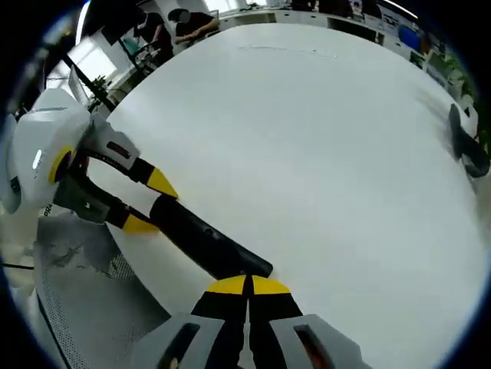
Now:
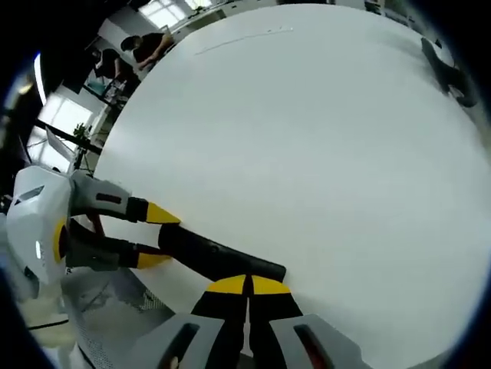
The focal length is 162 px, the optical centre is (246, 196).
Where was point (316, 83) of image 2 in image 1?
[343, 111]
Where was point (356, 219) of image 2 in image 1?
[347, 240]
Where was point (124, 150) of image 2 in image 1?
[139, 114]
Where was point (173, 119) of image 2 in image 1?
[199, 100]
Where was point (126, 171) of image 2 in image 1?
[135, 135]
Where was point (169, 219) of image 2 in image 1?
[169, 191]
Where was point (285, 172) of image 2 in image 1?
[294, 180]
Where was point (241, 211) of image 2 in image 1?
[244, 204]
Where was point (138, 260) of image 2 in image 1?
[125, 222]
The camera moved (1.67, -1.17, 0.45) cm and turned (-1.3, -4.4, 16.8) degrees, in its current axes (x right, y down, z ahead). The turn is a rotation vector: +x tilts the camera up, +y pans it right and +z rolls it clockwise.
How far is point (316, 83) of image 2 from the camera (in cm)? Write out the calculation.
In image 1: (343, 111)
Lens distortion: too large to triangulate
Depth ≈ 15.6 cm
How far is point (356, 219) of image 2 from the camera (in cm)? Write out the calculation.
In image 1: (347, 240)
Lens distortion: too large to triangulate
Depth ≈ 11.3 cm
